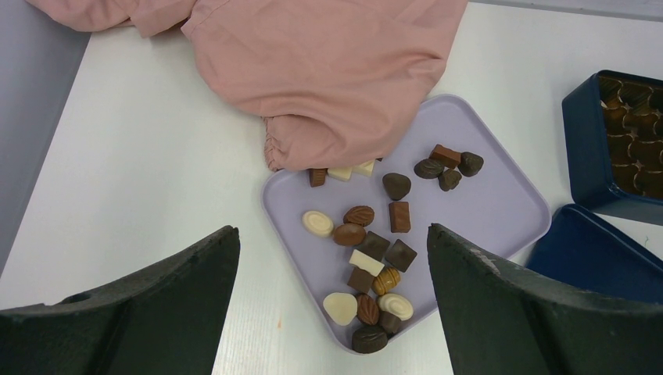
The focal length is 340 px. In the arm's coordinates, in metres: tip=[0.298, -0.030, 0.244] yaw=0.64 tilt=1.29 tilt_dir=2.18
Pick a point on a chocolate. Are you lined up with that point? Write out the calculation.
Chocolate: pixel (399, 207)
Spot straight below the gripper: (317, 290)
Offset right in the picture ~ 0.092 m
Offset up in the picture ~ 0.091 m
Picture right, in the arm's axes = (cos(yaw), sin(yaw)) = (cos(0.64), sin(0.64)) = (0.802, 0.597)
Picture up, in the arm's axes = (-sin(yaw), cos(yaw)) = (-0.597, 0.802)
Move = offset right * picture right + offset up * picture up = 0.092 * (0.802, 0.597) + 0.091 * (-0.597, 0.802) = (0.019, 0.128) m
Goal = tip + move = (0.298, -0.030) + (0.019, 0.128) = (0.317, 0.098) m
Length of the move = sqrt(0.019**2 + 0.128**2) = 0.129 m
Lined up (within 0.02 m)? 0.129 >= 0.02, so no
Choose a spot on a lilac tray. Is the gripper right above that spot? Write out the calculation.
Lilac tray: pixel (496, 211)
Spot straight below the gripper: (317, 290)
Offset right in the picture ~ 0.219 m
Offset up in the picture ~ 0.094 m
Picture right, in the arm's axes = (cos(yaw), sin(yaw)) = (cos(0.64), sin(0.64)) = (0.802, 0.597)
Picture up, in the arm's axes = (-sin(yaw), cos(yaw)) = (-0.597, 0.802)
Move = offset right * picture right + offset up * picture up = 0.219 * (0.802, 0.597) + 0.094 * (-0.597, 0.802) = (0.120, 0.206) m
Goal = tip + move = (0.298, -0.030) + (0.120, 0.206) = (0.418, 0.176) m
Length of the move = sqrt(0.120**2 + 0.206**2) = 0.238 m
Lined up (within 0.02 m)? 0.238 >= 0.02, so no
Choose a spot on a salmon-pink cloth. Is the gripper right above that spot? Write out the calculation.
Salmon-pink cloth: pixel (327, 66)
Spot straight below the gripper: (317, 290)
Offset right in the picture ~ 0.008 m
Offset up in the picture ~ 0.259 m
Picture right, in the arm's axes = (cos(yaw), sin(yaw)) = (cos(0.64), sin(0.64)) = (0.802, 0.597)
Picture up, in the arm's axes = (-sin(yaw), cos(yaw)) = (-0.597, 0.802)
Move = offset right * picture right + offset up * picture up = 0.008 * (0.802, 0.597) + 0.259 * (-0.597, 0.802) = (-0.148, 0.212) m
Goal = tip + move = (0.298, -0.030) + (-0.148, 0.212) = (0.150, 0.182) m
Length of the move = sqrt((-0.148)**2 + 0.212**2) = 0.259 m
Lined up (within 0.02 m)? 0.259 >= 0.02, so no
